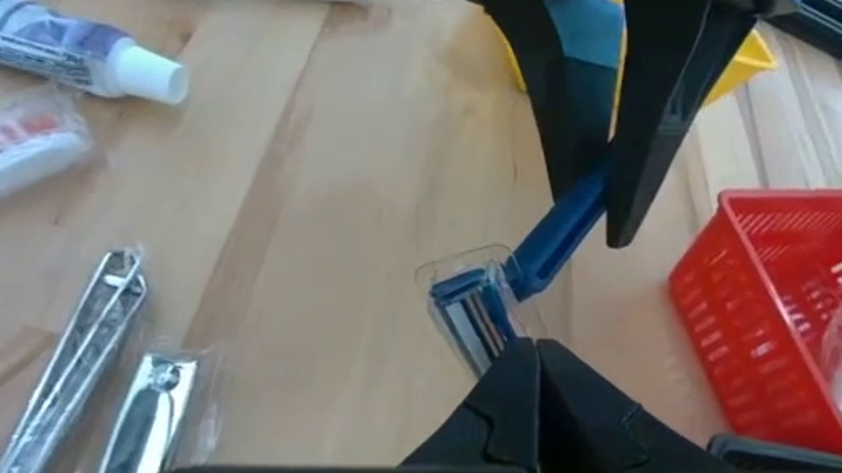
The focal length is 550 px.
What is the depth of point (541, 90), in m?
0.152
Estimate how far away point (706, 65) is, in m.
0.140
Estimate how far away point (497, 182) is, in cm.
25.6
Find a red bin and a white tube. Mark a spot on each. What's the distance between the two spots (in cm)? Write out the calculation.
Red bin: at (759, 273), depth: about 20.5 cm
White tube: at (70, 49), depth: about 18.7 cm
Gap in the image plane: about 26.0 cm
Depth gap = 20.5 - 18.7 = 1.8 cm
Straight-line distance = sqrt(gap in the image plane^2 + depth gap^2) = sqrt(26.0^2 + 1.8^2) = 26.1 cm
